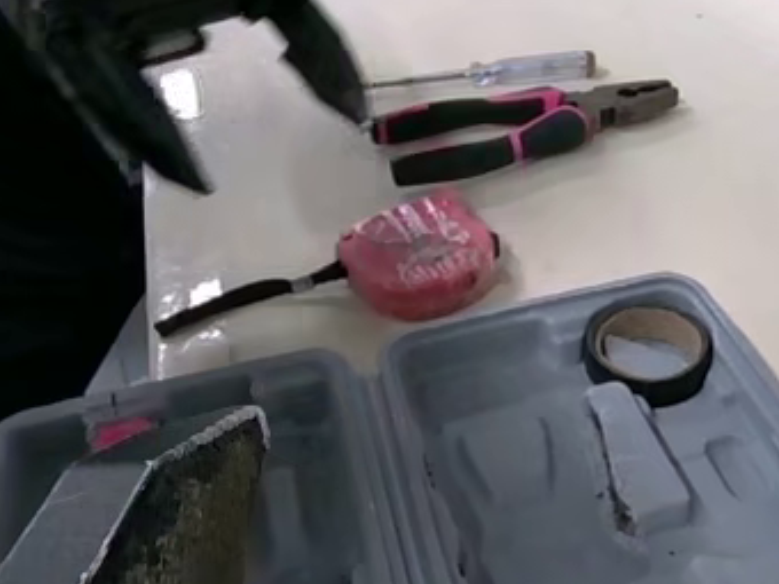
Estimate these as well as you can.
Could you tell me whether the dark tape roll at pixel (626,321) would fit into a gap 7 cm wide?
Yep
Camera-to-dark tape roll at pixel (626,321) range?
31.6 cm, roughly.
